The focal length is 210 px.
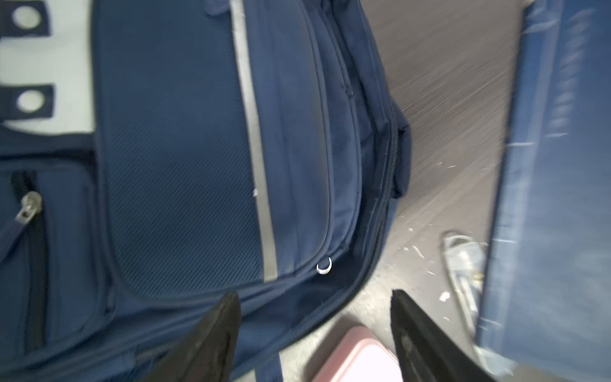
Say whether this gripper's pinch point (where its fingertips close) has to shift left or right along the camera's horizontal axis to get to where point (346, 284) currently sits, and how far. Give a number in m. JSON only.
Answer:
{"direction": "right", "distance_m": 0.028}

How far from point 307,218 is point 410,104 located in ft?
0.682

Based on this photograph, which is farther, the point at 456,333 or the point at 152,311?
the point at 456,333

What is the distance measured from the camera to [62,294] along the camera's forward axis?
13.5 centimetres

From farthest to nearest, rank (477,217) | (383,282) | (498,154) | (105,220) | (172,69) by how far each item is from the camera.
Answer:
1. (498,154)
2. (477,217)
3. (383,282)
4. (172,69)
5. (105,220)

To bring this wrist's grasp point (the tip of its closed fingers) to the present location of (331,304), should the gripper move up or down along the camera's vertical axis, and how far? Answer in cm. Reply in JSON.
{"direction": "down", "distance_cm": 4.0}

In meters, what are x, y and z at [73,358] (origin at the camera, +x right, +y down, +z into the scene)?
(-0.152, 0.104, 0.136)

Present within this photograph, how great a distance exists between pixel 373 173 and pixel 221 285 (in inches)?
5.44

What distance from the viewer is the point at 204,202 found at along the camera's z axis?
149 mm

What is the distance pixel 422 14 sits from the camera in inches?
11.57

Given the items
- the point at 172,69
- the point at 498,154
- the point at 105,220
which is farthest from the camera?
the point at 498,154

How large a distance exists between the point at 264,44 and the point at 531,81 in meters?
0.394

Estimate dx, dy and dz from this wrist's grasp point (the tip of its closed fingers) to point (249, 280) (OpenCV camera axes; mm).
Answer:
(-43, 12, 54)

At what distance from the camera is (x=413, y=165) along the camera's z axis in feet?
0.854

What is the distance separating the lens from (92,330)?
0.451ft

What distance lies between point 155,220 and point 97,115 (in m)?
0.081

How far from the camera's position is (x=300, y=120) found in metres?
0.159

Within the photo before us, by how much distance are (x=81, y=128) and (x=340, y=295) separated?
0.223 m

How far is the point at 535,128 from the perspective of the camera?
30.8cm

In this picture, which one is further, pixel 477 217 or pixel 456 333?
pixel 477 217

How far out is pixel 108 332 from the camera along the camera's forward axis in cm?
14.2

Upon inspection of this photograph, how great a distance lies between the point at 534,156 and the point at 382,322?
0.303 m

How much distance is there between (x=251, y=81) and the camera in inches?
6.30

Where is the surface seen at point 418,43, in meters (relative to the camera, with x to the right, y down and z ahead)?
(0.141, -0.175, 0.286)

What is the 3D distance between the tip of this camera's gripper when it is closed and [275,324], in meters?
0.091

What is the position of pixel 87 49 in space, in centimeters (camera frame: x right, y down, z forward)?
(-16.9, -9.3, 15.9)
